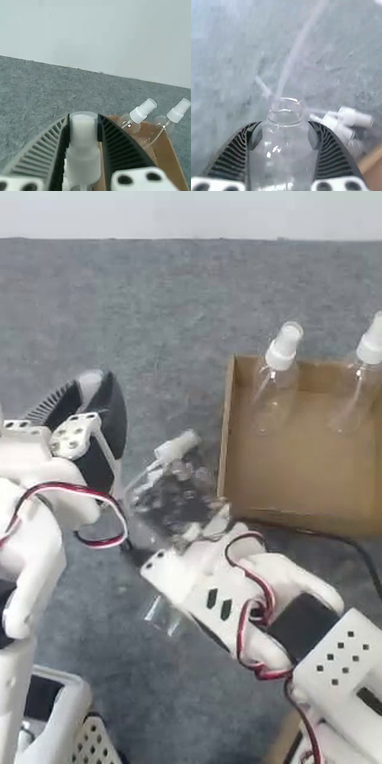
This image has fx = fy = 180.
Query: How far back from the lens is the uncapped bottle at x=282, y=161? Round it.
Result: 11 cm
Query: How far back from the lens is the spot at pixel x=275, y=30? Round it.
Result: 31 cm
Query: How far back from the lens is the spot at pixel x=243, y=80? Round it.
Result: 26 cm
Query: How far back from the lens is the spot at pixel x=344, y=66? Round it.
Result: 28 cm
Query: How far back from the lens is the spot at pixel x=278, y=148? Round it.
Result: 11 cm
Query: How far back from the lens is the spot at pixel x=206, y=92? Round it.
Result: 25 cm
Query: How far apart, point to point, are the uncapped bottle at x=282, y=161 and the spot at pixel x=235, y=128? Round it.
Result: 13 cm
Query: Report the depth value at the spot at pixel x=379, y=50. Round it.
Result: 31 cm
